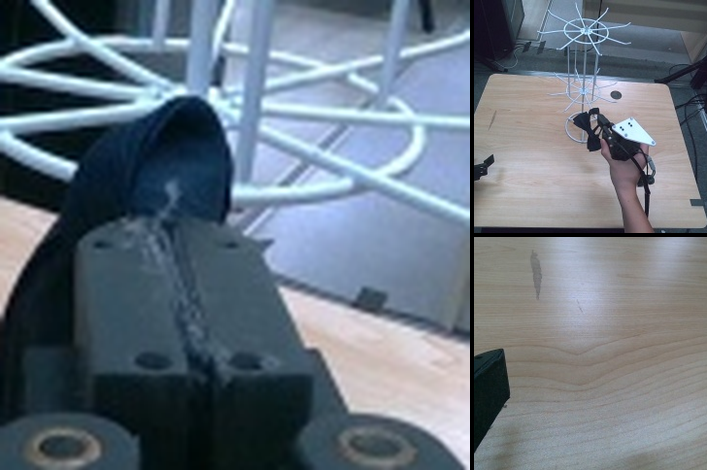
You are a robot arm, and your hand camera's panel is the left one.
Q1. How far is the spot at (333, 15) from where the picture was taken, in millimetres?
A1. 3287 millimetres

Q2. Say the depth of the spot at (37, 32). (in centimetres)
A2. 142.4 centimetres

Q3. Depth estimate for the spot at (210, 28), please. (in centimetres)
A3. 20.9 centimetres

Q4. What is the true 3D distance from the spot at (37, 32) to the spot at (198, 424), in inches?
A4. 55.6 inches

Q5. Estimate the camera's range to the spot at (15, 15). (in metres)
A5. 1.379 metres

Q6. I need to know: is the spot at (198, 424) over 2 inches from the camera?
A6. Yes

